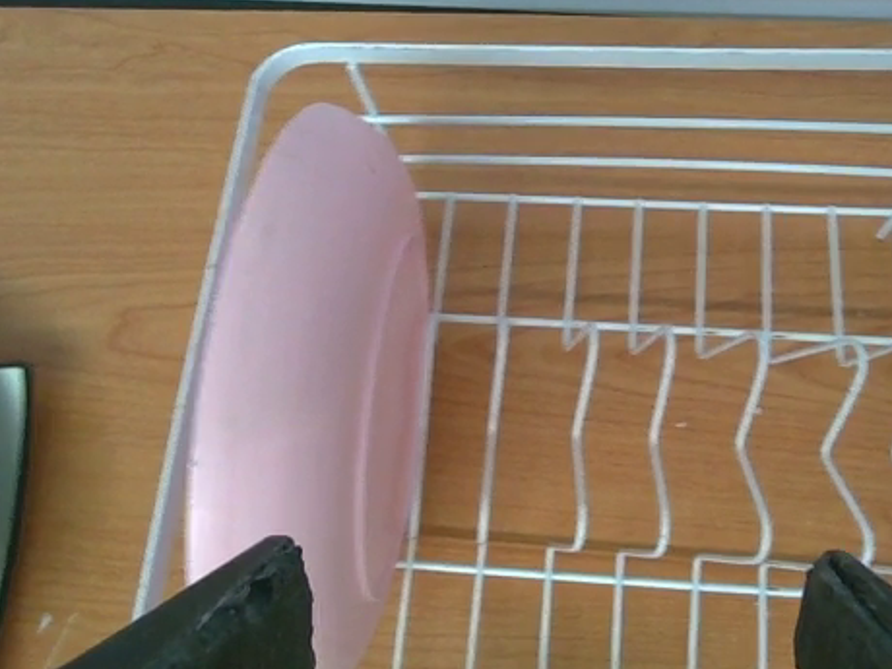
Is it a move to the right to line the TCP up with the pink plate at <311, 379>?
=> No
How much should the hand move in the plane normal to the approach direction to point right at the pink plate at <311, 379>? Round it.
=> Left by 6 centimetres, then down by 2 centimetres
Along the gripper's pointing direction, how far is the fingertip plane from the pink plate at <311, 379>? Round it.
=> 8 centimetres
